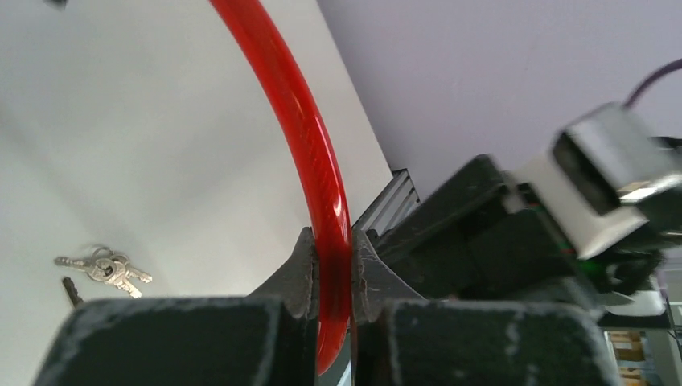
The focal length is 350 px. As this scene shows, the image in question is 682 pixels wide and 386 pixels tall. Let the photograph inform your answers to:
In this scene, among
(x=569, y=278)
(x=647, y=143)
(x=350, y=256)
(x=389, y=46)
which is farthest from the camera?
(x=389, y=46)

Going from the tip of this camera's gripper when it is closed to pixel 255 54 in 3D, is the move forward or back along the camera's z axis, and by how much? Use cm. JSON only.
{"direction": "back", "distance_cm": 4.8}

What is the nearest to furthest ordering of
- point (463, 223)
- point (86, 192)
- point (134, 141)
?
point (463, 223) < point (86, 192) < point (134, 141)

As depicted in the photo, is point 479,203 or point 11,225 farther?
point 11,225

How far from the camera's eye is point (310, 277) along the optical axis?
0.092 metres

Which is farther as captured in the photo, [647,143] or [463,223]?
[463,223]

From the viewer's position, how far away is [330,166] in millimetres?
106

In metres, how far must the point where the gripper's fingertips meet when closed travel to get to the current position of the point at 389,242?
0.065

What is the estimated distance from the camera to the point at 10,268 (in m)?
0.235

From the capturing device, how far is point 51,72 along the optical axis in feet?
0.908

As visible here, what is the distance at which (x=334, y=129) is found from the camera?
0.581 m

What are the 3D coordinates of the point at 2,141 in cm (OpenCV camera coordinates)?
(-24.4, -3.8, 24.6)

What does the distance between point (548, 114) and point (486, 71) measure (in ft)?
0.422

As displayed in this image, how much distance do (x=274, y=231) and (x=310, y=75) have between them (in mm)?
270

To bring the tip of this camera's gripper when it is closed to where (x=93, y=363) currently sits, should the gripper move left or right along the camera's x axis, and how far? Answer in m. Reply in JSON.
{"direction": "left", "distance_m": 0.020}

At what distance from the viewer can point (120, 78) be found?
31.9cm

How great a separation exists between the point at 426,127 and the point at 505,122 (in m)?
0.144

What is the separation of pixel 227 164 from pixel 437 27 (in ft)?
1.439

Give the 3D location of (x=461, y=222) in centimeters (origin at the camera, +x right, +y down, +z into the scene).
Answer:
(7.2, 1.7, 21.2)

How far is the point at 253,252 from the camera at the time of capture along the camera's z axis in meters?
0.399

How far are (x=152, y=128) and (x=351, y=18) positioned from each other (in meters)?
0.460

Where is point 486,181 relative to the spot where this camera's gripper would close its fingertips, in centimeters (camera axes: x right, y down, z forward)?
(8.0, -2.4, 3.6)

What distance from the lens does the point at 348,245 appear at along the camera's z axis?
114mm

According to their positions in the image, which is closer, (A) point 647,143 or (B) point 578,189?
(A) point 647,143

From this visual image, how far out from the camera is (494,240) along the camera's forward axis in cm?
19.7

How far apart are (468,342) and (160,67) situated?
1.328ft

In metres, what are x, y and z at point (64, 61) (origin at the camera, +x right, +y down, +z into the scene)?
(-0.233, -0.111, 0.286)
